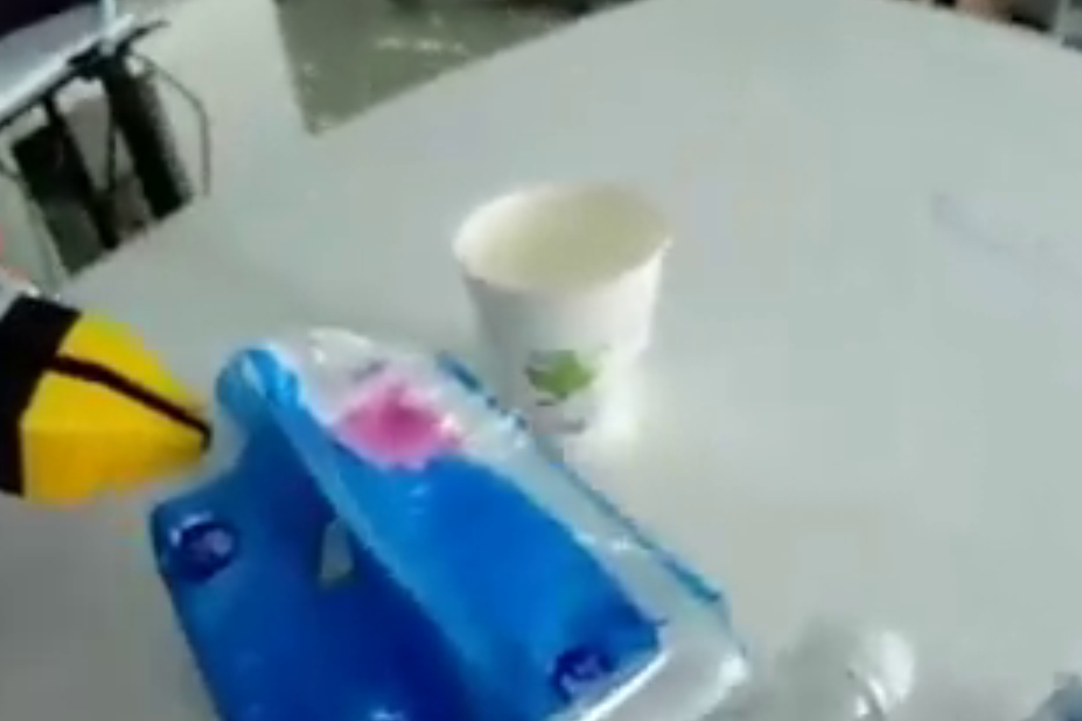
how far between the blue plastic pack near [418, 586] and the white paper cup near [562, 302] around 110 millimetres
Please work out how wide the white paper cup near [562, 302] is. around 60 millimetres
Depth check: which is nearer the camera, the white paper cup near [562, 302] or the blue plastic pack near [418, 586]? the blue plastic pack
